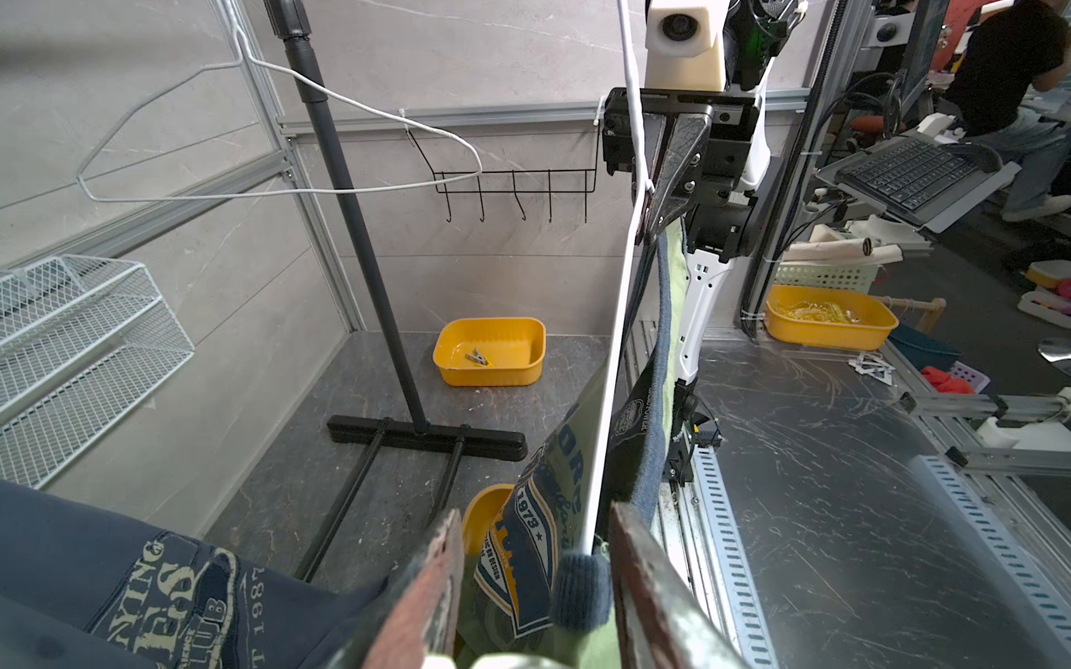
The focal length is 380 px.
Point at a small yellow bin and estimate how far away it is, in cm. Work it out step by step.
Pixel: (507, 340)
Edges: (433, 352), (545, 352)
Span in pixels = 545 - 433 = 112 px
Physical span ~ 25.6 cm
Depth = focal length * physical span / span in pixels = 380 * 25.6 / 112 = 86.9 cm
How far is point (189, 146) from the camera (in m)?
0.618
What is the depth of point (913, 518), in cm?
56.4
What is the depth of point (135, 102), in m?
0.541
